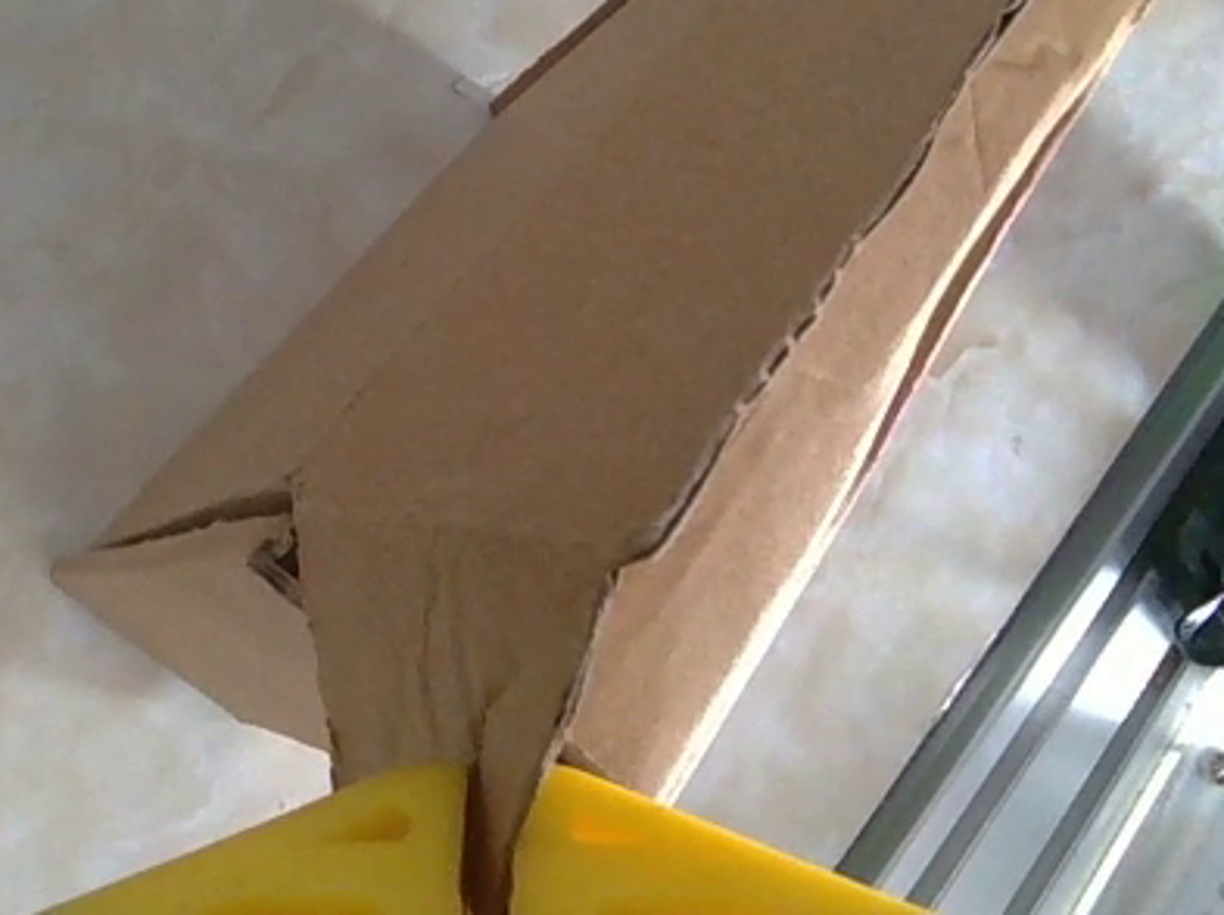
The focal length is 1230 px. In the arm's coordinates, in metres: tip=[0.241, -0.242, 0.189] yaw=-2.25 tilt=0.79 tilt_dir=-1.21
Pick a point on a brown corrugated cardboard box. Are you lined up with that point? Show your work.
Brown corrugated cardboard box: pixel (515, 508)
Where the gripper would land if lowered vertically: (94, 701)
Gap right in the image ≈ -0.008 m, ignoring height (the point only appears right of the landing spot because of the viewpoint)
Gap up in the image ≈ 0.022 m
Image right, in the arm's axes = (cos(yaw), sin(yaw)) = (cos(-2.25), sin(-2.25)) = (-0.628, -0.778)
Image up, in the arm's axes = (-sin(yaw), cos(yaw)) = (0.778, -0.628)
Move = gap right * image right + gap up * image up = -0.008 * (-0.628, -0.778) + 0.022 * (0.778, -0.628) = (0.022, -0.008) m
Goal = tip + move = (0.241, -0.242) + (0.022, -0.008) = (0.263, -0.250) m
Distance to move = sqrt(0.022^2 + (-0.008)^2) = 0.023 m
Lined up (within 0.02 m)? 0.023 >= 0.02, so no
